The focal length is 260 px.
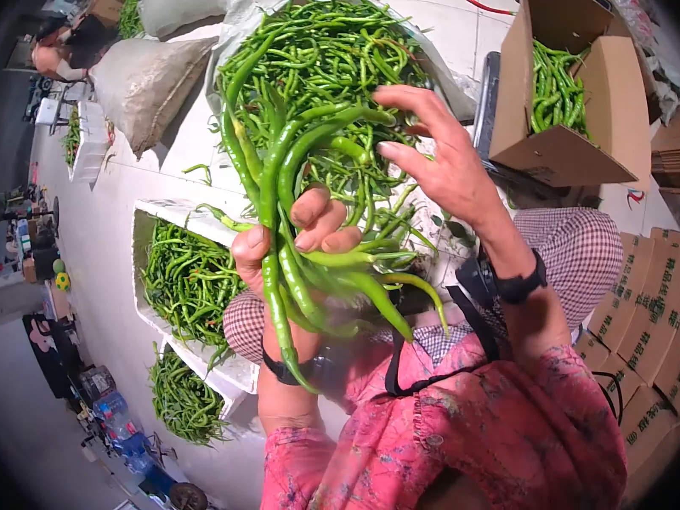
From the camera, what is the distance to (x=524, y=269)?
21.5 centimetres

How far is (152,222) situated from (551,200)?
4.082 ft

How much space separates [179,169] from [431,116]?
3.306 feet

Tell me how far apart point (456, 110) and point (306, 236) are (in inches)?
22.38

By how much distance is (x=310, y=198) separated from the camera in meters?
0.179

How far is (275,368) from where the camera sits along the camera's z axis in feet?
0.889

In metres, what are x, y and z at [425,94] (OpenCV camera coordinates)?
(0.075, -0.137, 0.186)

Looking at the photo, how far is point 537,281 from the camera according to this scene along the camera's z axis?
0.213 metres

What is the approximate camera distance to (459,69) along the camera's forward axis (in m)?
0.551

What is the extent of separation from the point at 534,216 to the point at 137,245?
112.8 cm

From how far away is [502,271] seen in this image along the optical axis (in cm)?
23.0

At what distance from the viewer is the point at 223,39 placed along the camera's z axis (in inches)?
21.38

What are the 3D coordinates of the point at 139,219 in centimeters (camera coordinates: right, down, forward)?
(-67.1, -10.9, 67.6)

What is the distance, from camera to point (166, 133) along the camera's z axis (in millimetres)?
873

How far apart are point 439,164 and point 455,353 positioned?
0.898 feet

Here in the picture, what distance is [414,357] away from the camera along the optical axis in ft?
1.203

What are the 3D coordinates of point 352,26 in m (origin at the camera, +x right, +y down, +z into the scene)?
(0.032, -0.551, 0.453)
